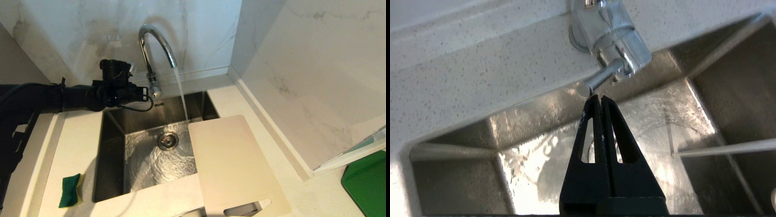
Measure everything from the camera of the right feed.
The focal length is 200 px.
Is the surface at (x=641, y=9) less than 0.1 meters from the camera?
nope
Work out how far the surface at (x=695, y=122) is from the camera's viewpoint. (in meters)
Its depth is about 0.449 meters.
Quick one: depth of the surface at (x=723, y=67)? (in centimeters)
The camera is 37.0 centimeters from the surface at (x=723, y=67).
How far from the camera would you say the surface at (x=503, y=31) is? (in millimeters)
Approximately 241 millimeters.
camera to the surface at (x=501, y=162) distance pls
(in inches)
16.7 inches.
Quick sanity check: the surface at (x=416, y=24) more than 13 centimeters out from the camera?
yep
